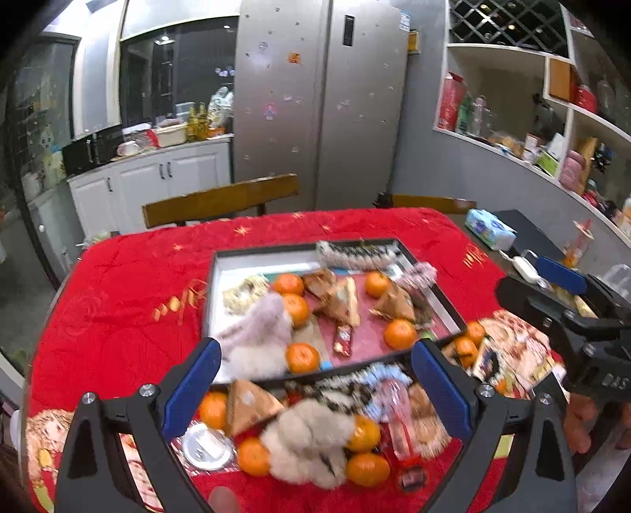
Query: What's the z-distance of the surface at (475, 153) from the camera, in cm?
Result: 78.7 centimeters
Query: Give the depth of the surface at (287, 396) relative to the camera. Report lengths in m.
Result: 0.198 meters
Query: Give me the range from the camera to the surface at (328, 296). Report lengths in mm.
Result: 271 millimeters
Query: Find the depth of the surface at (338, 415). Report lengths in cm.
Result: 17.0 centimeters
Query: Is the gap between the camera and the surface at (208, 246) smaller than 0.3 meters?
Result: nope
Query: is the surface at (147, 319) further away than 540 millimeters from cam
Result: nope
